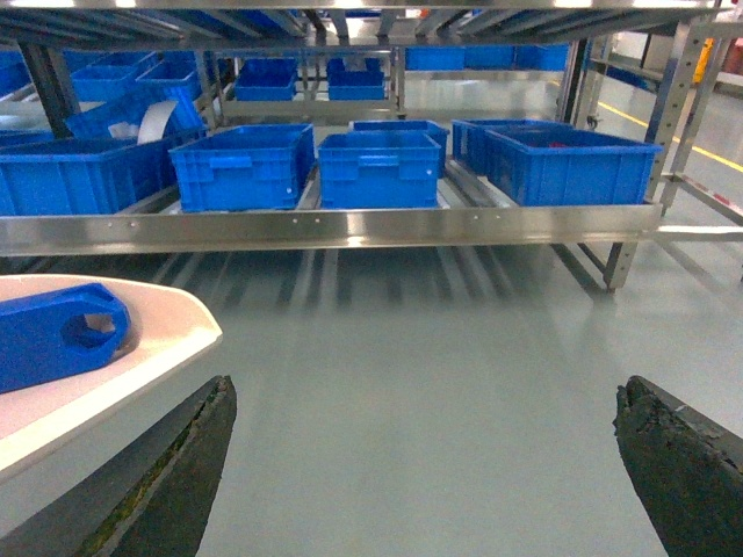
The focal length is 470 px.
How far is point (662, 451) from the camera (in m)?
0.082
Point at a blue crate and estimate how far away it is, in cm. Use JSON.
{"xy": [369, 168], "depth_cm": 117.9}
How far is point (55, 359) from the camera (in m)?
0.250
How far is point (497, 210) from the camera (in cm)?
117.3
